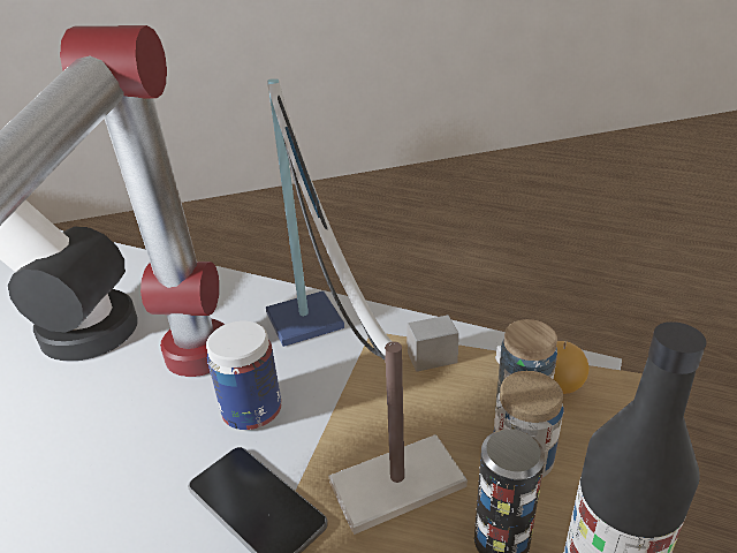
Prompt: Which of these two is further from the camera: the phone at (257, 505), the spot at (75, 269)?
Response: The spot at (75, 269).

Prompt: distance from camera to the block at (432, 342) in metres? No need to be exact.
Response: 0.78 m.

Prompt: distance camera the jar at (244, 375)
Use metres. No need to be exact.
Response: 0.68 m.

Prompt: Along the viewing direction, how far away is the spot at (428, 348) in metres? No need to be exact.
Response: 0.78 m.

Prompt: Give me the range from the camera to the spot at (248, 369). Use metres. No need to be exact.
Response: 0.68 m.

